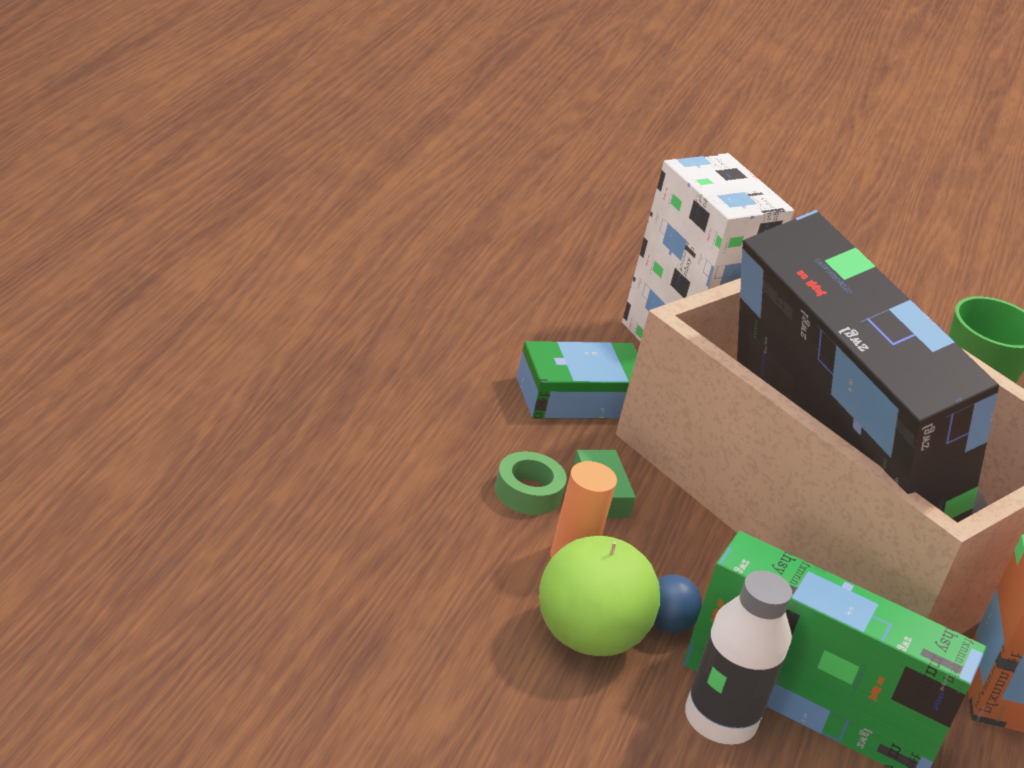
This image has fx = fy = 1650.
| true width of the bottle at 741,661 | 0.048 meters |
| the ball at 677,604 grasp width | 0.029 meters |
